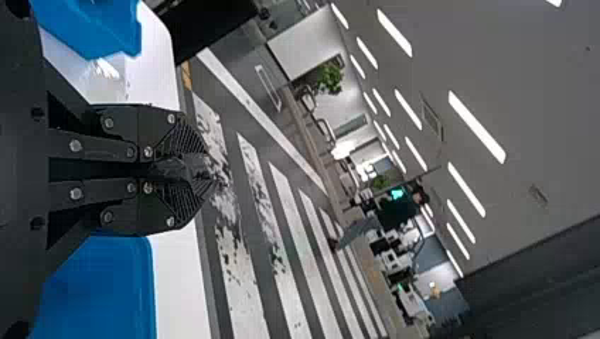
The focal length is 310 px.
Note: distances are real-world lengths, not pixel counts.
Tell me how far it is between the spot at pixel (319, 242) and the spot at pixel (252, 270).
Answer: About 2.22 meters
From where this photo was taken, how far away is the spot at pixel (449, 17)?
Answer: About 3.57 meters
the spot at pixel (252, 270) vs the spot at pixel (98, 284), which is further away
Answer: The spot at pixel (252, 270)
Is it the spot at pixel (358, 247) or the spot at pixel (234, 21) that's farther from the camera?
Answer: The spot at pixel (358, 247)
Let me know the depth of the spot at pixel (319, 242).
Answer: About 4.37 meters
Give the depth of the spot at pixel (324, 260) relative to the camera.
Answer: About 4.15 meters
